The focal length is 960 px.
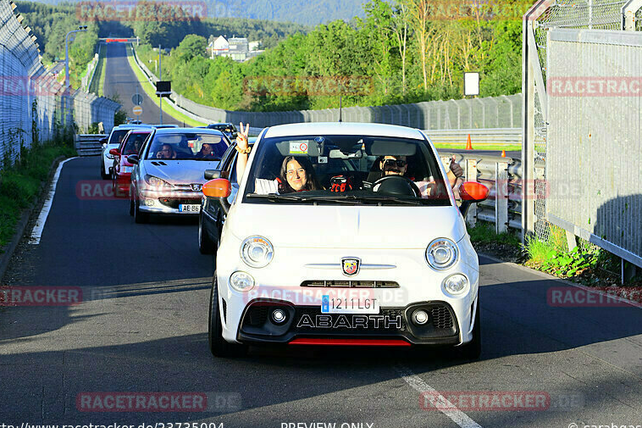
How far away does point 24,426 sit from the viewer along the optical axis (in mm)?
5072

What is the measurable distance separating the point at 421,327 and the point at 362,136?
1.99m

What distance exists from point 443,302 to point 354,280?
60 cm

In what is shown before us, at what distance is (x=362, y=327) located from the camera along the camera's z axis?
6.17 meters

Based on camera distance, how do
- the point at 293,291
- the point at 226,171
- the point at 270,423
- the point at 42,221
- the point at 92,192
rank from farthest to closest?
the point at 92,192 > the point at 42,221 > the point at 226,171 > the point at 293,291 > the point at 270,423

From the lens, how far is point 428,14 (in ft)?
261

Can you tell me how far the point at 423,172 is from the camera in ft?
24.5

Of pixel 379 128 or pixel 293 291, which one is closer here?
pixel 293 291

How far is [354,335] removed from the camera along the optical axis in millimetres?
6177

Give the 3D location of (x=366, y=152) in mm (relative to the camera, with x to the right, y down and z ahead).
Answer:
(359, -483, 7633)

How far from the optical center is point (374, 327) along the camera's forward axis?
6.18m

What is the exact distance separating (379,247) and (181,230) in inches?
391

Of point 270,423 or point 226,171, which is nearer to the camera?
point 270,423

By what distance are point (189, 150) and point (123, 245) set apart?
4.23 m

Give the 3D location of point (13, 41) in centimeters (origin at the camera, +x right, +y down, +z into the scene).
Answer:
(-757, -426, 2377)

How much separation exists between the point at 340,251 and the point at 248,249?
1.99 feet

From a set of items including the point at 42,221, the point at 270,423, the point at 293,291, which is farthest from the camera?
the point at 42,221

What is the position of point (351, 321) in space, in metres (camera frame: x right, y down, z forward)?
(0.19, 0.69, 6.15)

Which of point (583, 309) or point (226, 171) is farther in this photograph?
point (226, 171)

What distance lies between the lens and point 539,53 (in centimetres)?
1260

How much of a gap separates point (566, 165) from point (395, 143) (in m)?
4.47

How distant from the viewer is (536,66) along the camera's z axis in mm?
12476

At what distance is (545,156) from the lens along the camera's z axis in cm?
1216
